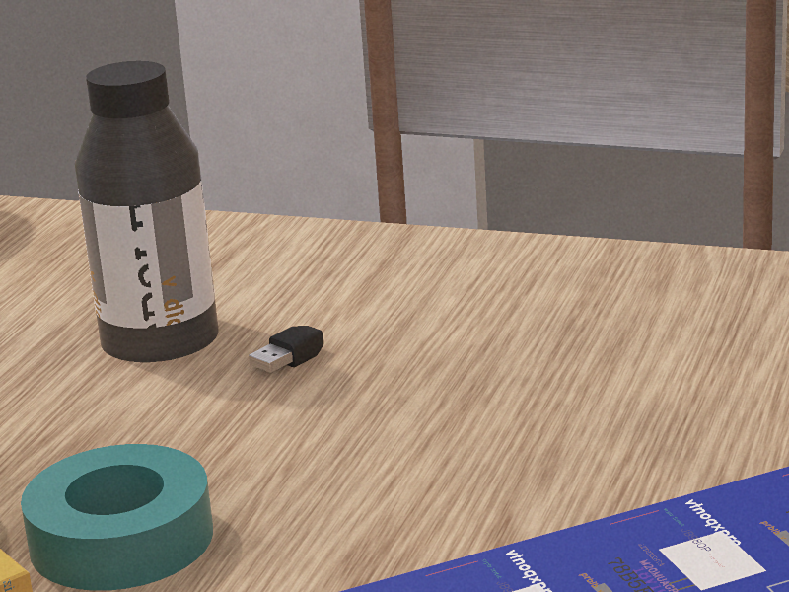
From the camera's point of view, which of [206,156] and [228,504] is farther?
[206,156]

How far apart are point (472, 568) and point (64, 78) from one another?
3689 millimetres

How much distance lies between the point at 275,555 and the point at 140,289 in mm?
160

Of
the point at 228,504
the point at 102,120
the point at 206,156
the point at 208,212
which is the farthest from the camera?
the point at 206,156

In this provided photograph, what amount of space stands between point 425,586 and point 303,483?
93 mm

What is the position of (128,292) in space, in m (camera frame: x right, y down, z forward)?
(-0.102, -0.001, 0.722)

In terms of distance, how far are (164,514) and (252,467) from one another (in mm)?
68

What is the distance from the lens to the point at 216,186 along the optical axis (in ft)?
10.392

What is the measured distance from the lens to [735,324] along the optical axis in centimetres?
73.1

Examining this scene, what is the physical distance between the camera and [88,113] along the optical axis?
153.35 inches

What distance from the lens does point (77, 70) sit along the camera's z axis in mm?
4181

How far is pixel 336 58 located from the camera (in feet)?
9.822

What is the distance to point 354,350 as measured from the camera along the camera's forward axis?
0.731 m

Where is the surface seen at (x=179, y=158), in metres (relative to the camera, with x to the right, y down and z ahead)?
(-0.082, -0.052, 0.710)

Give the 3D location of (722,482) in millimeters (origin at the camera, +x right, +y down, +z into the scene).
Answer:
(109, 62, 622)

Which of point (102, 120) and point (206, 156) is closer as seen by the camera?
point (102, 120)

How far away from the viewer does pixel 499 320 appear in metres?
0.748

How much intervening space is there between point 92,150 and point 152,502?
16.8 centimetres

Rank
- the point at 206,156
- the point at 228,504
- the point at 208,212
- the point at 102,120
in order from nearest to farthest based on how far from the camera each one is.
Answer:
the point at 228,504 < the point at 102,120 < the point at 208,212 < the point at 206,156

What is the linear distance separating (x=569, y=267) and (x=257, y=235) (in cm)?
14.7

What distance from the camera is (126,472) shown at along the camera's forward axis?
62.2 cm

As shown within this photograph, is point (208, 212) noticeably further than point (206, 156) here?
No

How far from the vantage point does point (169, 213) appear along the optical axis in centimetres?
71.1
